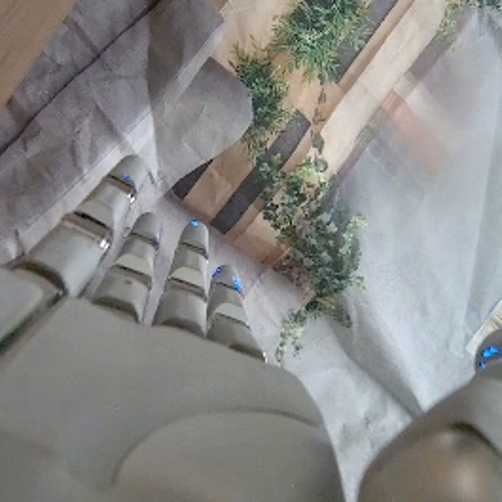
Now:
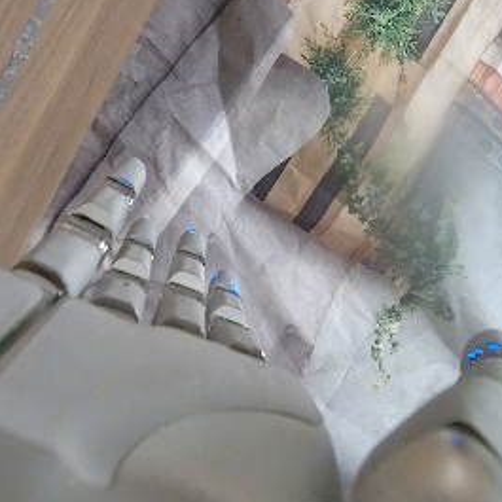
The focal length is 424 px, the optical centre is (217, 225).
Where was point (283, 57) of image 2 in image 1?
[211, 61]
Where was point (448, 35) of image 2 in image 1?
[365, 62]
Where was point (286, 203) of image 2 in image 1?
[205, 205]
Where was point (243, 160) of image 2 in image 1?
[165, 157]
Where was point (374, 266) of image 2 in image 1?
[284, 272]
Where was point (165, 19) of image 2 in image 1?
[95, 5]
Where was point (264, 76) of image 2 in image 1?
[191, 77]
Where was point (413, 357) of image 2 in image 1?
[314, 360]
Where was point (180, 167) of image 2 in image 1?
[99, 157]
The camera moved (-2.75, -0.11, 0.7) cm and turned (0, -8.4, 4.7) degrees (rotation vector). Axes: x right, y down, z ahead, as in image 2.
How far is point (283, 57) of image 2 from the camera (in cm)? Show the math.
Same point in image 1: (211, 61)
Lens distortion: small, but non-square pixels can throw off triangulation
Depth by eye ≈ 55.1 cm
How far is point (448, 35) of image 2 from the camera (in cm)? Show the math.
Same point in image 1: (365, 62)
Lens distortion: small, but non-square pixels can throw off triangulation
Depth by eye ≈ 58.1 cm
